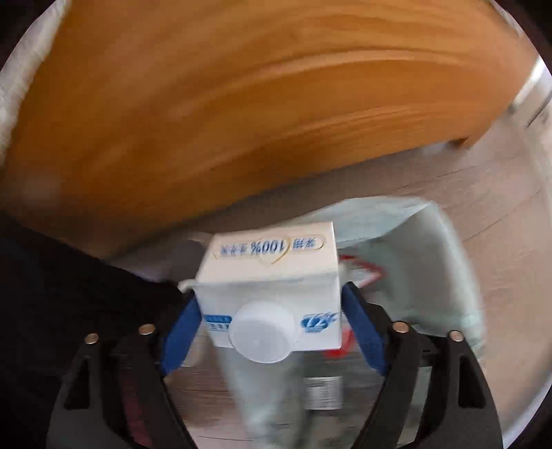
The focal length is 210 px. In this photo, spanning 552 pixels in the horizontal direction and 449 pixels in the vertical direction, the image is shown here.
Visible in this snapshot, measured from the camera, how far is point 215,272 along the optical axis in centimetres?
10.1

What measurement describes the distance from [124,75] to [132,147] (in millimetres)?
66

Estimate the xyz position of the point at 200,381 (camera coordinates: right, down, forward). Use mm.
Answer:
(-141, 290, 312)

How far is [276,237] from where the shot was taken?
0.11m

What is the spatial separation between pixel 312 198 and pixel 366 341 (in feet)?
0.98

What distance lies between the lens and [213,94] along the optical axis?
113 mm

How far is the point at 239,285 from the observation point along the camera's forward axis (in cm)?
9.5

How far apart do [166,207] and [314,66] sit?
0.717ft

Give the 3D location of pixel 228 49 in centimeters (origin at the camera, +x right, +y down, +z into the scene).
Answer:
(-2.5, -9.8, 8.3)

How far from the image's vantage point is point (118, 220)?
0.22 m

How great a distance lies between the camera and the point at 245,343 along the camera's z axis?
8.8cm

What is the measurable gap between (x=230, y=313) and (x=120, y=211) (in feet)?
0.66

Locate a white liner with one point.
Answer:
(438, 249)

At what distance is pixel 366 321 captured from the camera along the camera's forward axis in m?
0.08

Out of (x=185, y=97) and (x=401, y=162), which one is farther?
(x=401, y=162)

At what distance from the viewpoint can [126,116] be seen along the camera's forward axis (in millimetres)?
99

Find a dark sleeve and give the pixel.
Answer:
(51, 276)

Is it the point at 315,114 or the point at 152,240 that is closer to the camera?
the point at 315,114

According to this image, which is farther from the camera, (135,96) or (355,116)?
(355,116)

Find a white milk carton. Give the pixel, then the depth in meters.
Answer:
(272,276), 0.092 meters
